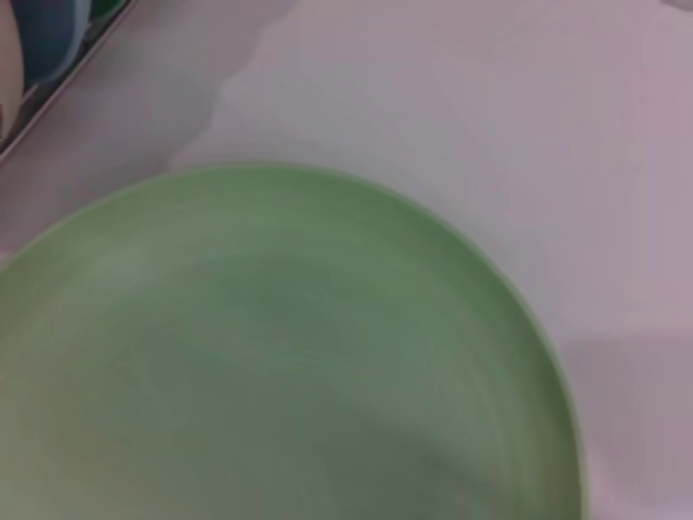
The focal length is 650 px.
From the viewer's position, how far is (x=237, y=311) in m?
0.27

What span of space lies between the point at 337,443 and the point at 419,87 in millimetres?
159

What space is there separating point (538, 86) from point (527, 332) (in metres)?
0.11

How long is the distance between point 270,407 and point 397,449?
0.171ft

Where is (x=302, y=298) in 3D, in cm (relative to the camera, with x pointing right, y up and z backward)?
(-2.1, -1.5, -26.8)

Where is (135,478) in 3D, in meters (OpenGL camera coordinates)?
(-0.082, -0.082, -0.250)

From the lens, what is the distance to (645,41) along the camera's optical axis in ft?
1.00

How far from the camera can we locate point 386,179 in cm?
28.0

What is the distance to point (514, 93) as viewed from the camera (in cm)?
29.6

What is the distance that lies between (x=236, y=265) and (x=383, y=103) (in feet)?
0.32

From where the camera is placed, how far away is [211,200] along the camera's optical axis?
265 millimetres

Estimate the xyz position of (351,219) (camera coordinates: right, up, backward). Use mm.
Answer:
(-1, 17, -268)

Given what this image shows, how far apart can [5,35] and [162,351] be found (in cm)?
12.5

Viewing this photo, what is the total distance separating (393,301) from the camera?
267 millimetres

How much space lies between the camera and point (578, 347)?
0.851 feet

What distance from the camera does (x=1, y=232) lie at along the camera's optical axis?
27.1 centimetres

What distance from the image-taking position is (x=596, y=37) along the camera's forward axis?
306mm

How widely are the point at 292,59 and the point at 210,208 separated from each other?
86 millimetres
